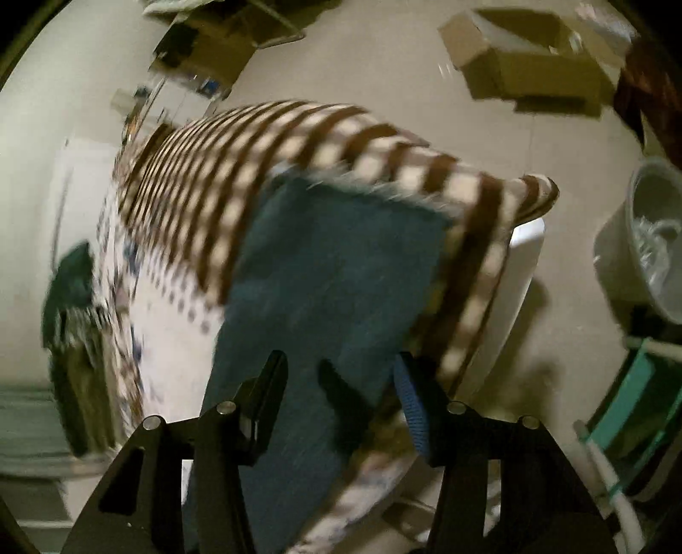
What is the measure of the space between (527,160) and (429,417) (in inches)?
25.52

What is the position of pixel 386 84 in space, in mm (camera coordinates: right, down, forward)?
(162, -667, 656)

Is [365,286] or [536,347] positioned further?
[536,347]

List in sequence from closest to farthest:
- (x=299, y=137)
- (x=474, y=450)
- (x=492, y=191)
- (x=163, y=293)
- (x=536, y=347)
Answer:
(x=474, y=450) → (x=492, y=191) → (x=299, y=137) → (x=163, y=293) → (x=536, y=347)

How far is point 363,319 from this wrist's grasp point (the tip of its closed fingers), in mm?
25

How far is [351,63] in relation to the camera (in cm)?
73.8

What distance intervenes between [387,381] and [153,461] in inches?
4.25

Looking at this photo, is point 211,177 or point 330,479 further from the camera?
point 211,177

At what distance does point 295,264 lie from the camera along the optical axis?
0.497 feet

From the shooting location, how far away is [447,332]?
0.416 feet

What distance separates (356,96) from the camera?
71.9 cm

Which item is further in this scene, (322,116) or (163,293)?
(163,293)

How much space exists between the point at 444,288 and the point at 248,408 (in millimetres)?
105

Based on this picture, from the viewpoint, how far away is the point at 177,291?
0.733 feet

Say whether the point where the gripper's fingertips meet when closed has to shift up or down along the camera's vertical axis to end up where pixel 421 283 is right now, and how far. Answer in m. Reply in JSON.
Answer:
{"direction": "up", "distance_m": 0.039}

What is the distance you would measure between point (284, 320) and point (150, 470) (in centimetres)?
11.5

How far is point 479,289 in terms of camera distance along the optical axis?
0.12 m

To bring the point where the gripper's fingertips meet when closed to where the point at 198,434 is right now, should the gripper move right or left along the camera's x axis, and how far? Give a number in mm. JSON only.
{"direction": "left", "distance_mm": 39}

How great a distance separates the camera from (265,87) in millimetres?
1008

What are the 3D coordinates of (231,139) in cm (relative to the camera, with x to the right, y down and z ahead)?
(-10.0, -14.2, 20.7)

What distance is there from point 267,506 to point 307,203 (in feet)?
0.74

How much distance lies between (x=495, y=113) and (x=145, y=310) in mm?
829

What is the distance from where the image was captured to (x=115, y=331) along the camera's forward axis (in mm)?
355

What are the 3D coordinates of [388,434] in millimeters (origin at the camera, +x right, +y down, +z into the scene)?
(29, 80, 128)

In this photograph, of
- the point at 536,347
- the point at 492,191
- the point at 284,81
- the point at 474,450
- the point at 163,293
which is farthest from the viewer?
the point at 284,81

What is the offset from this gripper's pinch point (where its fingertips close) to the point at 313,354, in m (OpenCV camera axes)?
(-0.014, 0.000, 0.014)

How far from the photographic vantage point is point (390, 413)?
129 millimetres
